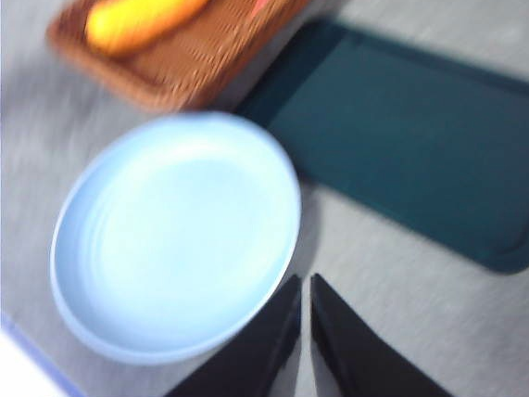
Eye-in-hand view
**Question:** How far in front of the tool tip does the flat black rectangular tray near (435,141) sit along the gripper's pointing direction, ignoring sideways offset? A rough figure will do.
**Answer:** 222mm.

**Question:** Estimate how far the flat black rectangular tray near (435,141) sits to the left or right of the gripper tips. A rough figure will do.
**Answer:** Right: 105mm.

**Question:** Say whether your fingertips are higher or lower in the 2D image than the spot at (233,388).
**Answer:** Higher.

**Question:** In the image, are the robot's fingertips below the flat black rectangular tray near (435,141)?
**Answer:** Yes.

